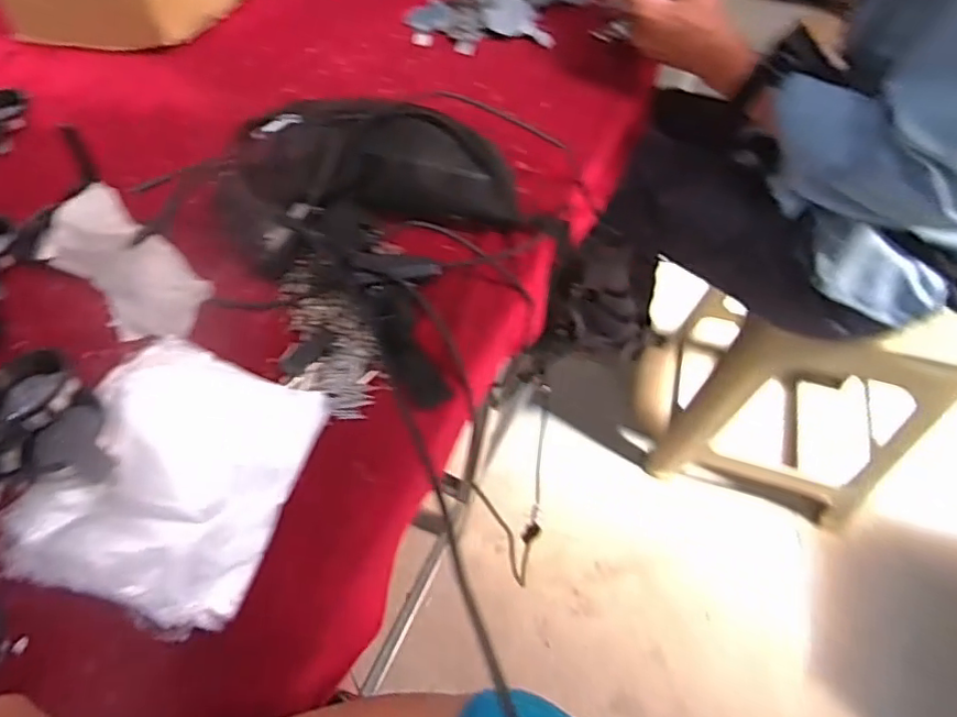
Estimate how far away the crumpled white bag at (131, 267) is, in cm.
57.7
